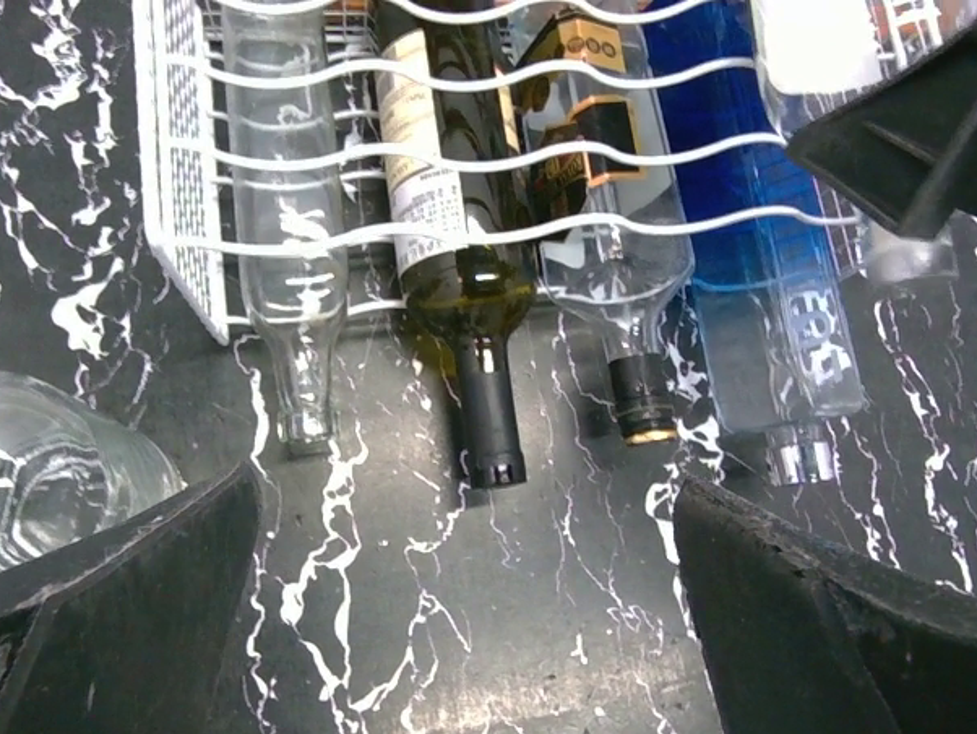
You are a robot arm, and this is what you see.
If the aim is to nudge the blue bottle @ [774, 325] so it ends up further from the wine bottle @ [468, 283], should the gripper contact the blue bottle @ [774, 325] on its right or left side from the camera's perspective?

left

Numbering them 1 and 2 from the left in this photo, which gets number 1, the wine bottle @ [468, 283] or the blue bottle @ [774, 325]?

the wine bottle

